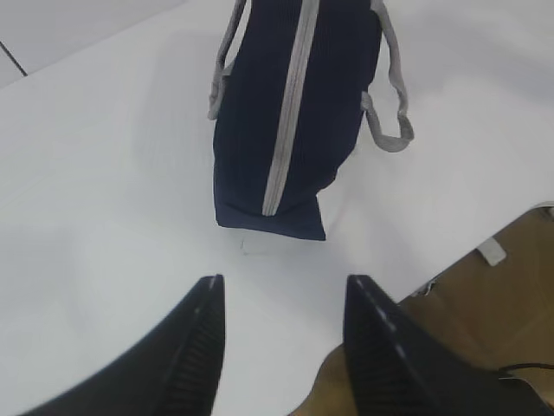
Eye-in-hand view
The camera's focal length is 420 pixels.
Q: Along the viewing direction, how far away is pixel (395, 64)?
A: 43.7 centimeters
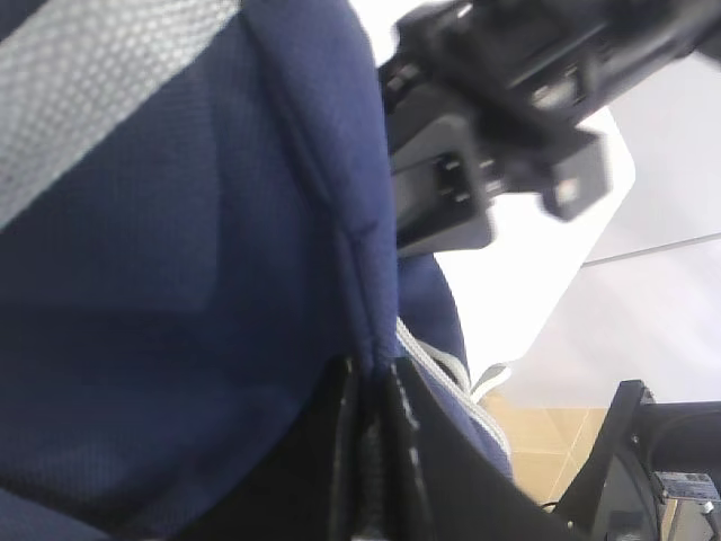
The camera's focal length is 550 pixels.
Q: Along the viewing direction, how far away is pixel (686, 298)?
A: 101.9 centimeters
